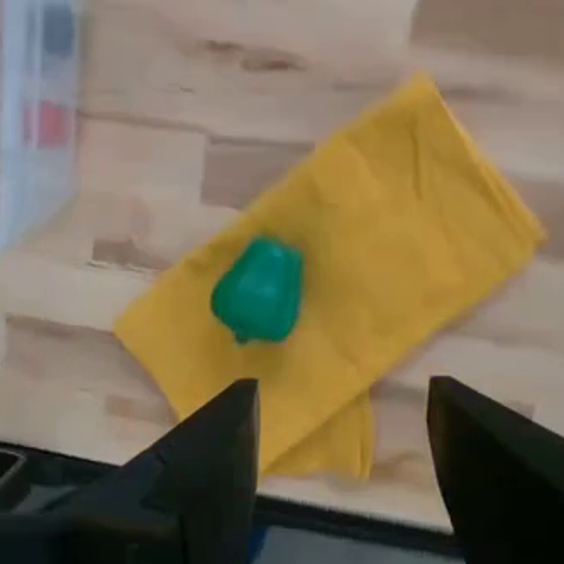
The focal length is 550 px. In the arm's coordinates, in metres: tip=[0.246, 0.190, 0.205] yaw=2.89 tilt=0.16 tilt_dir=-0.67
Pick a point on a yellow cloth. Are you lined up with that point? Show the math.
Yellow cloth: pixel (425, 237)
Spot straight below the gripper: (372, 236)
Offset right in the image ~ 0.029 m
Offset up in the image ~ 0.000 m
Image right, in the arm's axes = (cos(yaw), sin(yaw)) = (cos(2.89), sin(2.89)) = (-0.969, 0.249)
Image up, in the arm's axes = (-sin(yaw), cos(yaw)) = (-0.249, -0.969)
Move = offset right * image right + offset up * image up = 0.029 * (-0.969, 0.249) + 0.000 * (-0.249, -0.969) = (-0.028, 0.007) m
Target = tip + move = (0.246, 0.190) + (-0.028, 0.007) = (0.218, 0.197) m
Distance to move = sqrt((-0.028)**2 + 0.007**2) = 0.029 m
Lined up (within 0.02 m)? 0.029 >= 0.02, so no
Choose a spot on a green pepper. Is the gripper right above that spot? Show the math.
Green pepper: pixel (256, 290)
Spot straight below the gripper: (372, 236)
Offset right in the image ~ -0.057 m
Offset up in the image ~ -0.023 m
Image right, in the arm's axes = (cos(yaw), sin(yaw)) = (cos(2.89), sin(2.89)) = (-0.969, 0.249)
Image up, in the arm's axes = (-sin(yaw), cos(yaw)) = (-0.249, -0.969)
Move = offset right * image right + offset up * image up = -0.057 * (-0.969, 0.249) + (-0.023) * (-0.249, -0.969) = (0.061, 0.008) m
Target = tip + move = (0.246, 0.190) + (0.061, 0.008) = (0.307, 0.198) m
Distance to move = sqrt(0.061**2 + 0.008**2) = 0.062 m
Lined up (within 0.02 m)? 0.062 >= 0.02, so no
